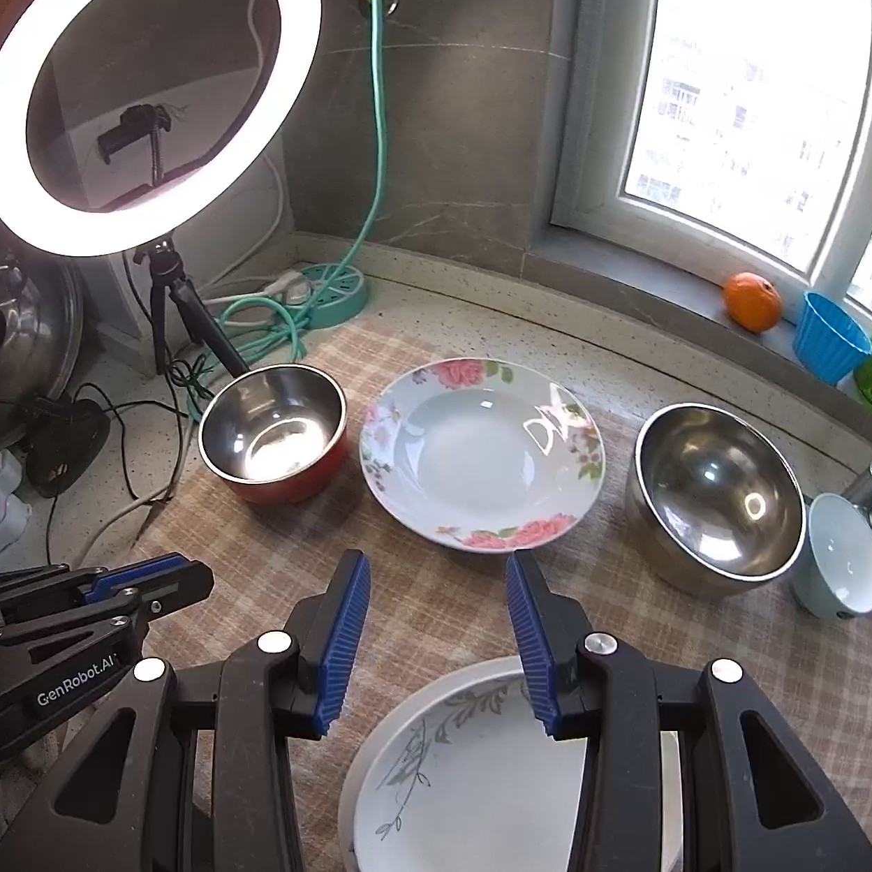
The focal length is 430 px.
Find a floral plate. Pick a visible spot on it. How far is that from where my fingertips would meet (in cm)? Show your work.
Where the fingertips would meet: at (440, 568), depth ≈ 12.9 cm
Floral plate: at (484, 454), depth ≈ 34.4 cm
Forward = object depth - fingertip depth = 34.4 - 12.9 = 21.5 cm
Right of the fingertips ≈ 3.7 cm
Down from the fingertips ≈ -3.3 cm
Total distance = sqrt(forward^2 + right^2 + down^2) = sqrt(21.5^2 + 3.7^2 + (-3.3)^2) = 22.1 cm
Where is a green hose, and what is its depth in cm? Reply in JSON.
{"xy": [380, 116], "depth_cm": 28.4}
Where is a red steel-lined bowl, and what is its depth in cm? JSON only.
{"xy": [274, 436], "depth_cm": 32.5}
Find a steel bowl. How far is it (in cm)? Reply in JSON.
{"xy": [718, 496], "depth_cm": 28.1}
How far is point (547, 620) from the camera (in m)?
0.09
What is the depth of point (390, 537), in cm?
29.7
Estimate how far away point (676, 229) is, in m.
0.44
